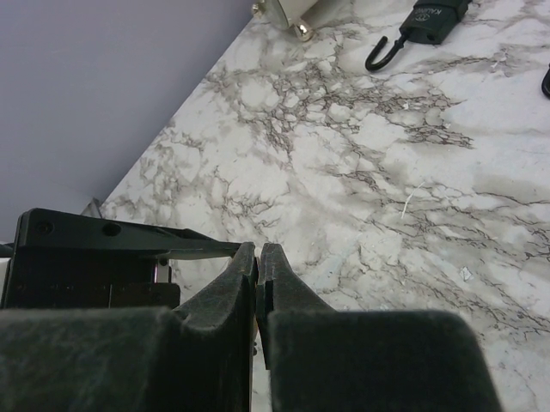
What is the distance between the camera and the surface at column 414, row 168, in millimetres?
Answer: 324 mm.
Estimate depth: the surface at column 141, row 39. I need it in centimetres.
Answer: 63.3 cm.
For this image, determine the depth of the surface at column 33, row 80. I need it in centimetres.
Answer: 57.6 cm.
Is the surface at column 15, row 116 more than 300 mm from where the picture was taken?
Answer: Yes.
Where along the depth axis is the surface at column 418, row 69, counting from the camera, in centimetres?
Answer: 37.7 cm.
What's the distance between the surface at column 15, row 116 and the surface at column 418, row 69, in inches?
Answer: 25.6 in.
